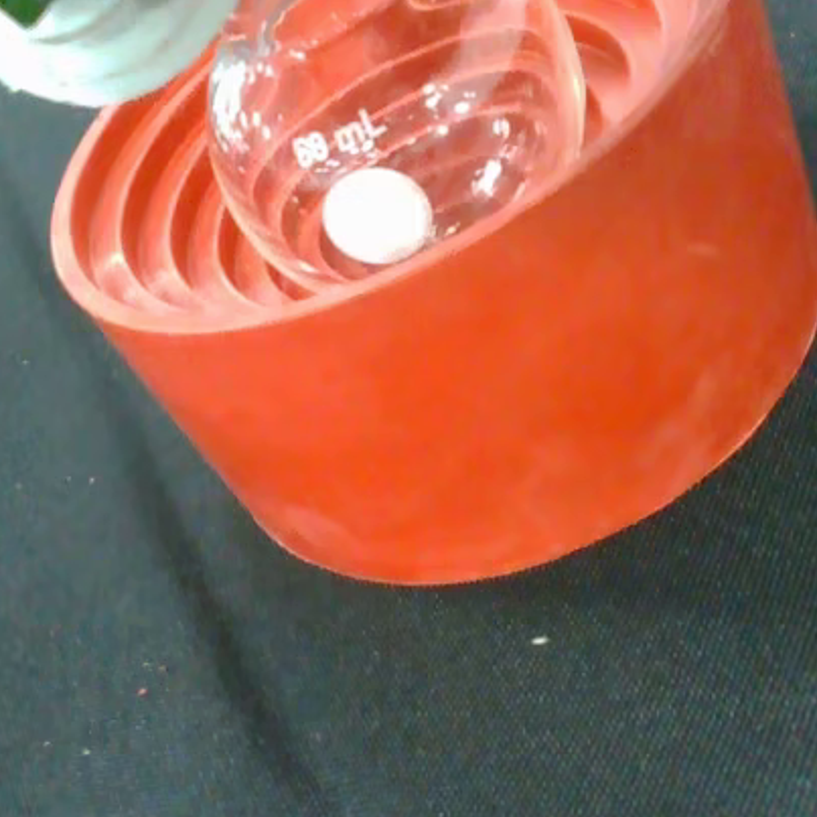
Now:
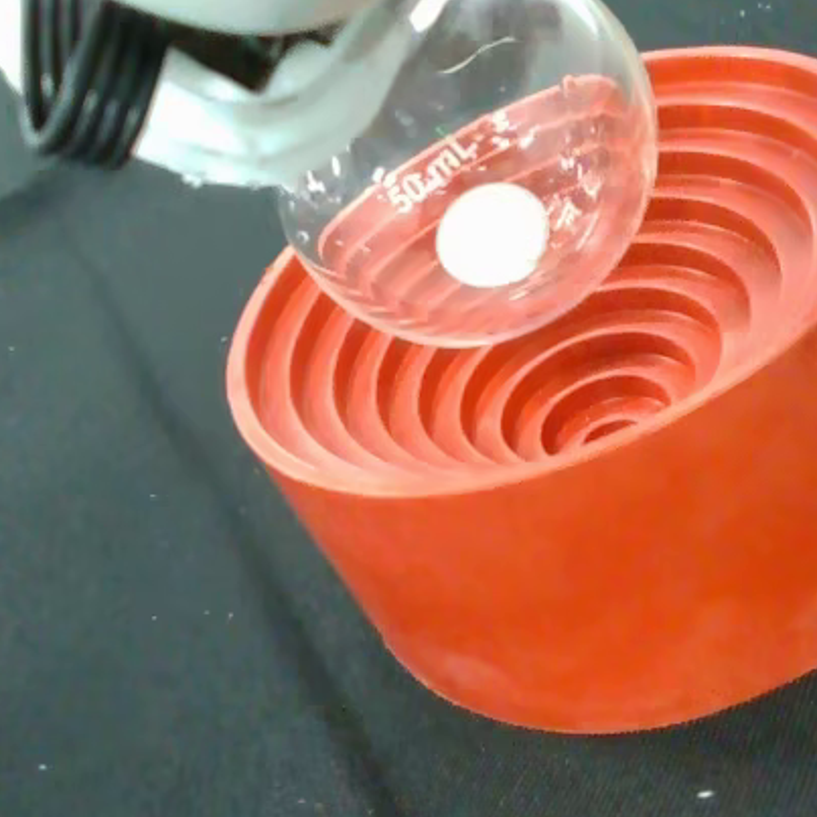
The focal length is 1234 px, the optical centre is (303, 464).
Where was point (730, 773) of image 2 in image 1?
[567, 619]
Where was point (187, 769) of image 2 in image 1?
[39, 637]
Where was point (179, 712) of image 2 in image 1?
[35, 580]
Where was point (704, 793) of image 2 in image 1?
[539, 640]
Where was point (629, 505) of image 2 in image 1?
[440, 335]
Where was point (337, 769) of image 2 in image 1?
[185, 631]
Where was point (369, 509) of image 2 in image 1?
[177, 351]
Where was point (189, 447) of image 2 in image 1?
[65, 310]
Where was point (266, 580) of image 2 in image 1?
[131, 444]
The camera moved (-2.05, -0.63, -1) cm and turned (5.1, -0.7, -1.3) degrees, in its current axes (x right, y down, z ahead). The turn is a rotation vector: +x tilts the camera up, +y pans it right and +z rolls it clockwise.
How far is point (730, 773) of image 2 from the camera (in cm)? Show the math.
In image 1: (567, 619)
Lens distortion: small
Without the rotation = (567, 619) rotated by (-5.1, 0.7, 1.3) degrees = (582, 739)
Shift in x = 582 - 730 = -148 px
Pixels from centre = 582 - 303 = 279 px
Depth = (focal length * move right - pixels from centre * move ahead) / shift = (1234 * (-2.05) - 279 * (-1)) / (-148) = (-2529.7 - (-279)) / (-148) = -2250.7 / (-148) = 15.2 cm
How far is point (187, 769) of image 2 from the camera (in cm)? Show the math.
In image 1: (39, 637)
Lens distortion: small
Without the rotation = (39, 637) rotated by (-5.1, 0.7, 1.3) degrees = (45, 744)
Shift in x = 45 - 187 = -142 px
Pixels from centre = 45 - 303 = -258 px
Depth = (focal length * move right - pixels from centre * move ahead) / shift = (1234 * (-2.05) - (-258) * (-1)) / (-142) = (-2529.7 - 258) / (-142) = -2787.7 / (-142) = 19.6 cm
